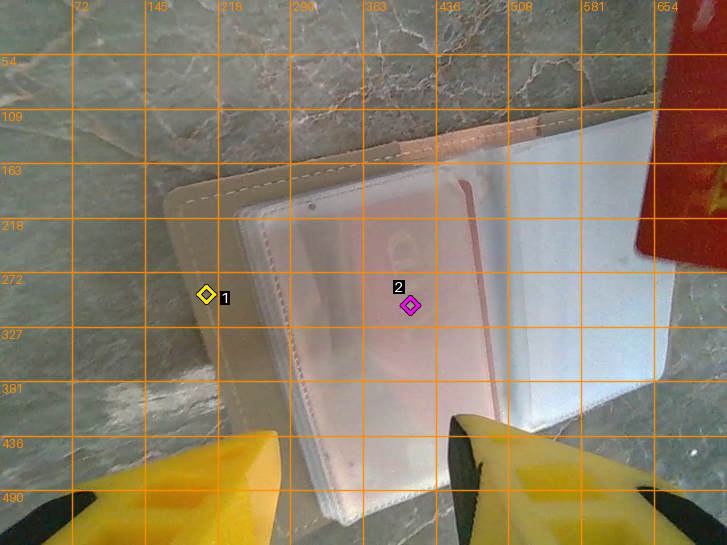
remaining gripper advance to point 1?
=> Approx. 1 inch
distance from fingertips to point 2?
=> Approx. 2 inches
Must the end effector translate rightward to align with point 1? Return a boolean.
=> False
